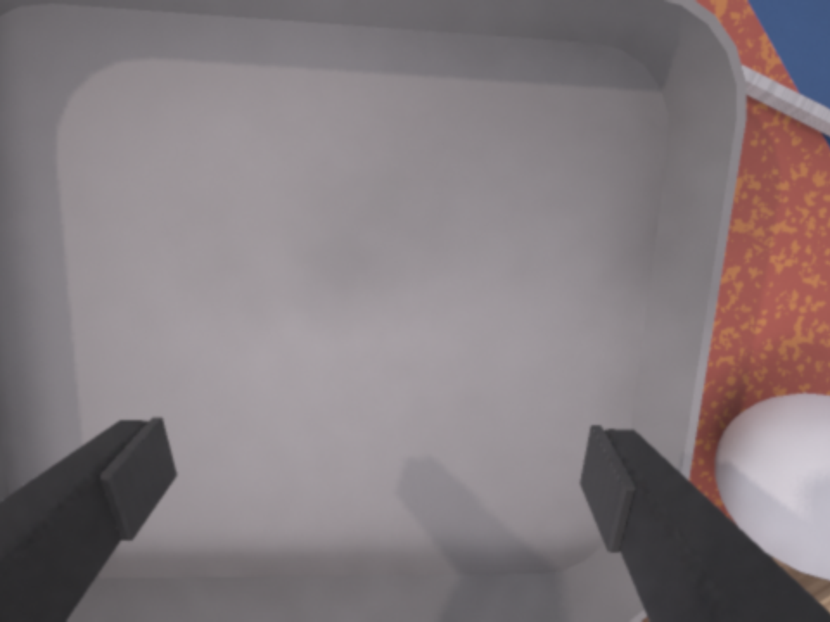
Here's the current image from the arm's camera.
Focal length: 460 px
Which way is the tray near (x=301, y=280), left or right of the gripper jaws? left
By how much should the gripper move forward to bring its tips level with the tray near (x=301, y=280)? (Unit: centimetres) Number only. 6.4
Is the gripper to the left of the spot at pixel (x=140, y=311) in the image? No.
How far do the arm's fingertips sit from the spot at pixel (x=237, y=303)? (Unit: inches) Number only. 3.2
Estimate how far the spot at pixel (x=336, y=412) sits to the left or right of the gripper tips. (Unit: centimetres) 2.1 left
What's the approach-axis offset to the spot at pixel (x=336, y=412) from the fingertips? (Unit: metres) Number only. 0.055
